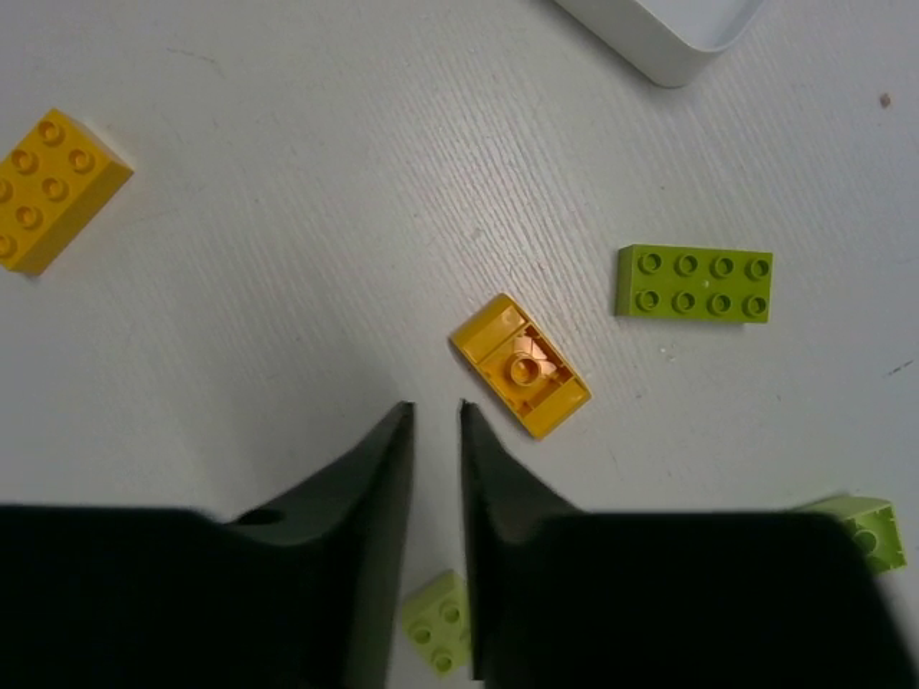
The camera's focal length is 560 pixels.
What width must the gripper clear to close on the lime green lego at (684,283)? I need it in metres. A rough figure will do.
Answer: 0.03 m.
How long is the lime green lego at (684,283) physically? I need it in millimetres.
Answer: 66 mm.
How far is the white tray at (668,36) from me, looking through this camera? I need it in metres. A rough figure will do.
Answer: 0.22 m.
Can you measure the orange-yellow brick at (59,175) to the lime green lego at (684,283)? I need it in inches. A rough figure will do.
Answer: 11 in.
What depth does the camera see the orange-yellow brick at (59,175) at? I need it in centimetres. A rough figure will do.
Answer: 23 cm.
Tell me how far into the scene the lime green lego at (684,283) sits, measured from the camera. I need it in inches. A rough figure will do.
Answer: 10 in.
